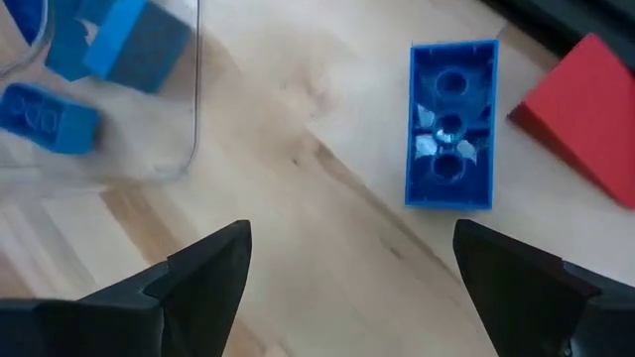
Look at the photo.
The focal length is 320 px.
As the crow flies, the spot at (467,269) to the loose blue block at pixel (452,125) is 2.2 in.
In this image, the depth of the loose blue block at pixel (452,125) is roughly 4.9 in.
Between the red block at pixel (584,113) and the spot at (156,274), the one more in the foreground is the spot at (156,274).
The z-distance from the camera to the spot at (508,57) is 5.3 in.
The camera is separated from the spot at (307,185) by 6.5 in.
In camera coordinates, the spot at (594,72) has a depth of 4.3 in.
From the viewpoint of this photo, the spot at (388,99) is 6.0 in away.
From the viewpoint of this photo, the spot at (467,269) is 3.8 in away.
